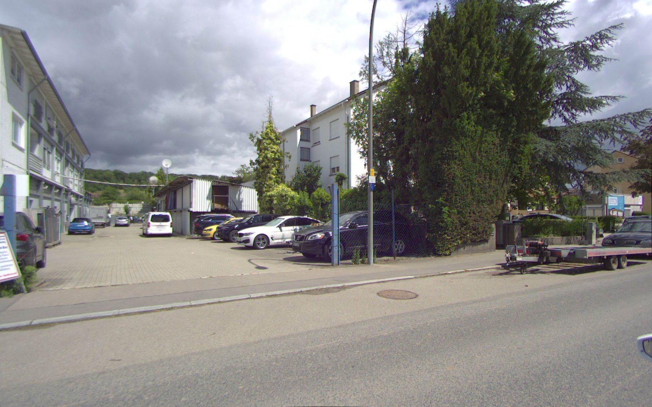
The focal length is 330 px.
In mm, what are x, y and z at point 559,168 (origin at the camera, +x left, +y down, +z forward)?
(-10030, -1565, 14521)

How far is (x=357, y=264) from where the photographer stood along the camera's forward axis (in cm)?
947

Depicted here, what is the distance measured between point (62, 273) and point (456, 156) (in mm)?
11944

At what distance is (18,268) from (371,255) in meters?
8.24

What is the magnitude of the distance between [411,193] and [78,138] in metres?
40.4

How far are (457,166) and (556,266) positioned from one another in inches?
163

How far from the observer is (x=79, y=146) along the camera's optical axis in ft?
139

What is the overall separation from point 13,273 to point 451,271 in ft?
31.1

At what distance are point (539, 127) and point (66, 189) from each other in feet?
134

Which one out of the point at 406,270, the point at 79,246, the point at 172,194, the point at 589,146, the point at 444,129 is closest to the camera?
the point at 406,270

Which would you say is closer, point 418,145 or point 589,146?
point 418,145

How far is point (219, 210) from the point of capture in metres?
29.1

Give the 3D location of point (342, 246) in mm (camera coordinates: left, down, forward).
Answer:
(-454, 1307, 11114)

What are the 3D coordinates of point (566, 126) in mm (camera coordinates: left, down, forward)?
(-10291, -3308, 14425)

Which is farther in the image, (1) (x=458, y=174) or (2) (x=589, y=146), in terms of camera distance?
(2) (x=589, y=146)

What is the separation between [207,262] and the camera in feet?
34.3

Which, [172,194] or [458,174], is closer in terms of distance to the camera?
[458,174]

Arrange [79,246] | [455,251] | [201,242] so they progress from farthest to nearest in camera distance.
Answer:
[201,242] → [79,246] → [455,251]

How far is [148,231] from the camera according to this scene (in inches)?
1055

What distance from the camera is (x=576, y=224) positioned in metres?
17.1

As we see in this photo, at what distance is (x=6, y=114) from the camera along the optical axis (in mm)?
16115

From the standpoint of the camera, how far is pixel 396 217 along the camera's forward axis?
12367 millimetres

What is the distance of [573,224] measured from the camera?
56.3ft
